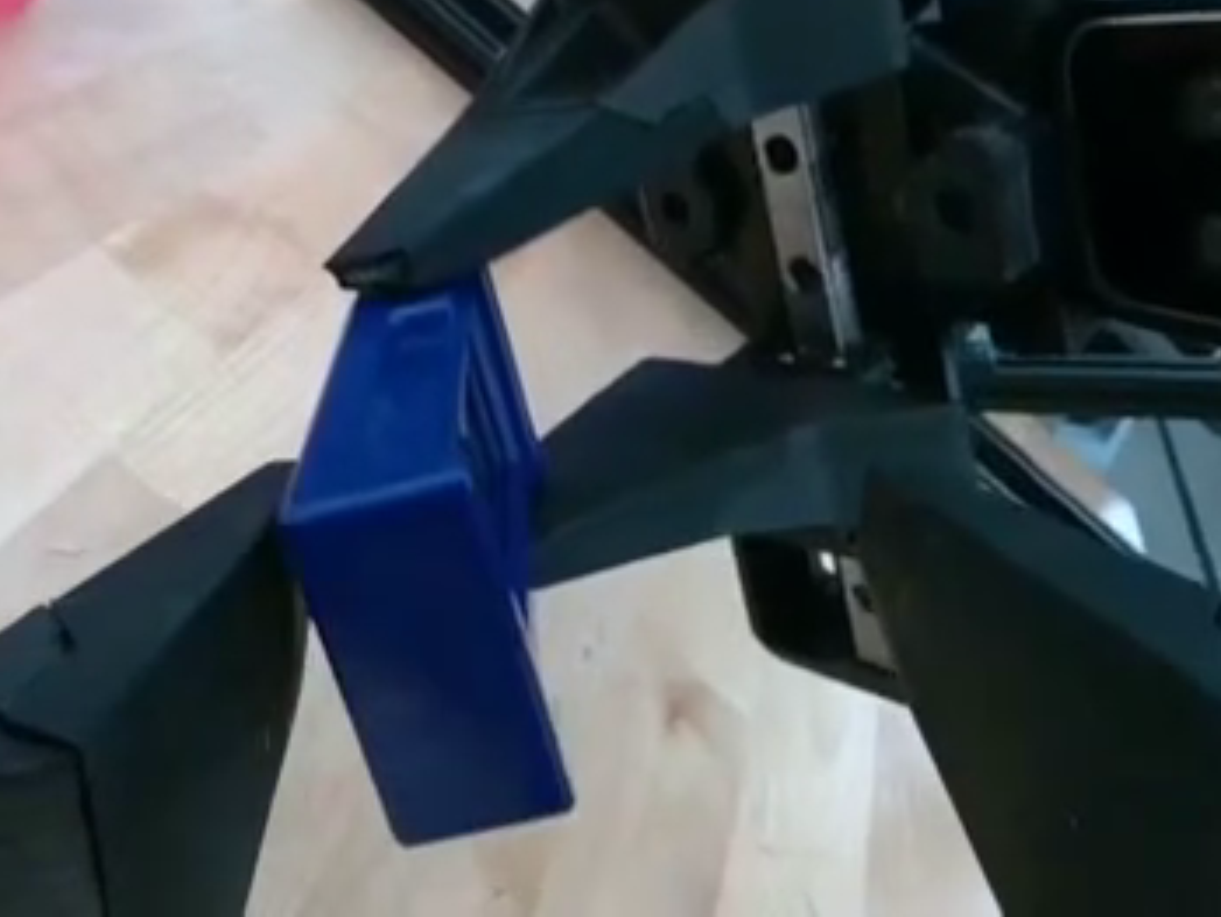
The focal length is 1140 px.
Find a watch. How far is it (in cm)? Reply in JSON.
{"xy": [421, 551], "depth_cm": 9.1}
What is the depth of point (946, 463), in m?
0.163
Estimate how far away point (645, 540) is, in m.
0.144
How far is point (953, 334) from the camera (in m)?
0.174
